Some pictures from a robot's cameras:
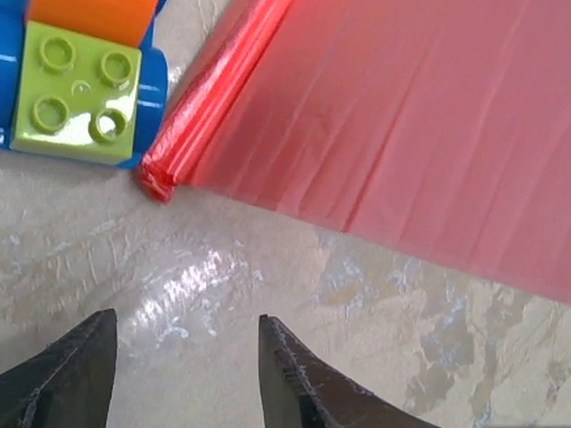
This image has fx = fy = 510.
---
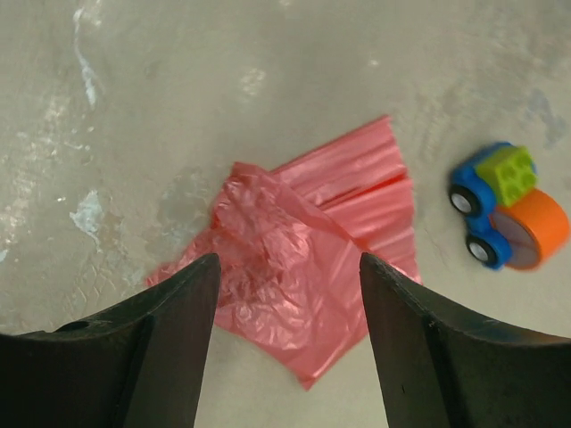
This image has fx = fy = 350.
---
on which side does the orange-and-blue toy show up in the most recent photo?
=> right
